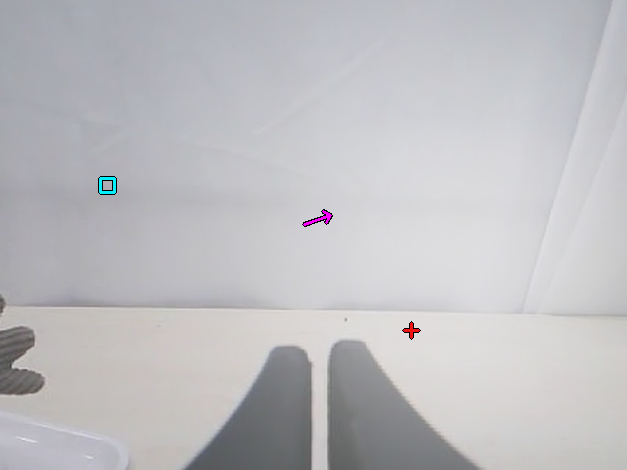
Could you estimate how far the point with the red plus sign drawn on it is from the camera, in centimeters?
72.4 centimetres

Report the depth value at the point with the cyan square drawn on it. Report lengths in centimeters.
67.5 centimetres

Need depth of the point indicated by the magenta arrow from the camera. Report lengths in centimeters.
71.8 centimetres

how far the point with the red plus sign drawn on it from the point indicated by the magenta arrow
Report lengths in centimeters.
14.3 centimetres

